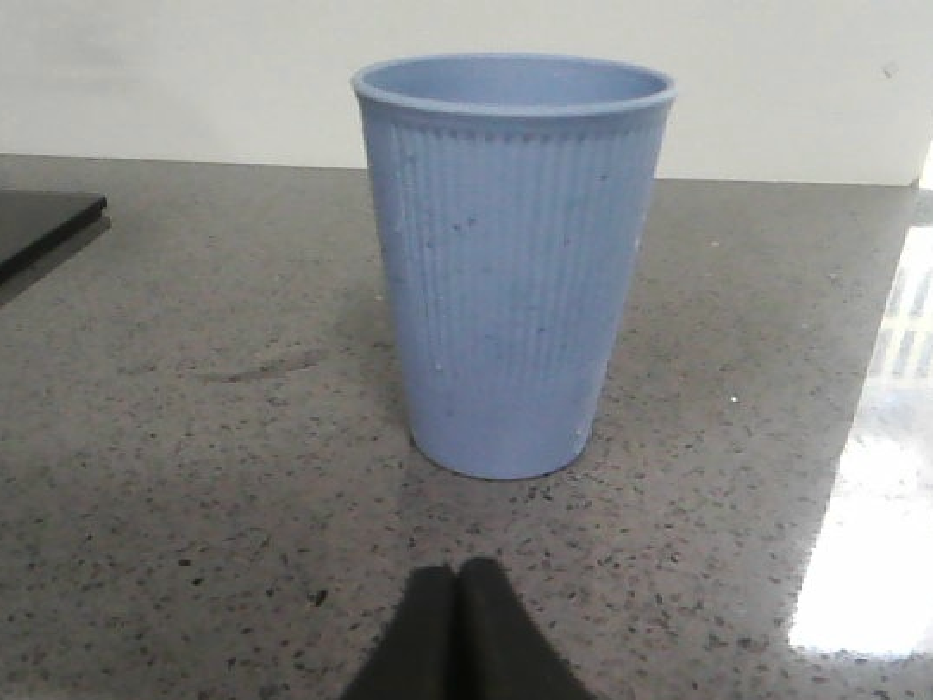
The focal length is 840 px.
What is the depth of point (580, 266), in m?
0.211
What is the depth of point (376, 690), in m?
0.081
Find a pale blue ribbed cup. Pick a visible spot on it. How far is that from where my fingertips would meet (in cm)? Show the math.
Where the fingertips would meet: at (468, 624), depth ~ 11.7 cm
Pale blue ribbed cup: at (509, 259), depth ~ 20.5 cm
Ahead = object depth - fingertip depth = 20.5 - 11.7 = 8.8 cm
Right of the fingertips ~ 1.1 cm
Down from the fingertips ~ -6.5 cm
Total distance = sqrt(ahead**2 + right**2 + down**2) = sqrt(8.8**2 + 1.1**2 + (-6.5)**2) = 11.0 cm
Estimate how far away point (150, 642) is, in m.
0.193
